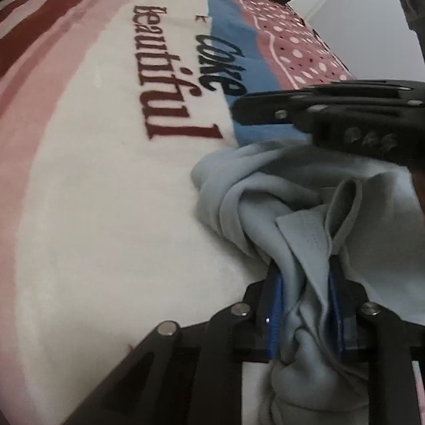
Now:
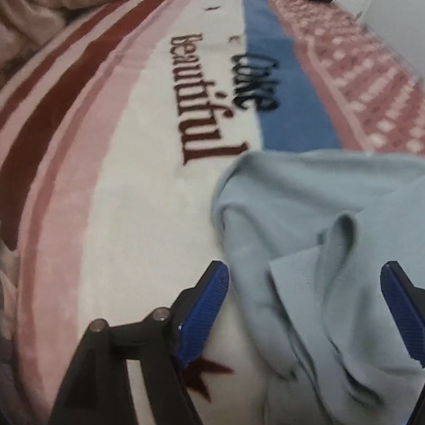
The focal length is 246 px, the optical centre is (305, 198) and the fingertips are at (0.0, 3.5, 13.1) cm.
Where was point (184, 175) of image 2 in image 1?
[150, 154]
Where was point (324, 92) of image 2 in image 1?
[288, 86]
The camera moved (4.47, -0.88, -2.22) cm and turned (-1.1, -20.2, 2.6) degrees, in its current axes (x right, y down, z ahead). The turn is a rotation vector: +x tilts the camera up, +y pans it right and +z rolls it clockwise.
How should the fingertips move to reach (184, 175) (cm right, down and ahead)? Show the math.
Same point in image 1: (150, 154)
Lens distortion: too large to triangulate
Depth ≈ 17.1 cm
Right of the camera ≈ -9.2 cm
Down from the camera ≈ -1.8 cm
From the fingertips = (right, down, depth) − fingertips = (-9.2, -1.8, 17.1) − (0.0, 3.5, 13.1) = (-9.2, -5.3, 4.0) cm
Would the fingertips close on that exact spot? no
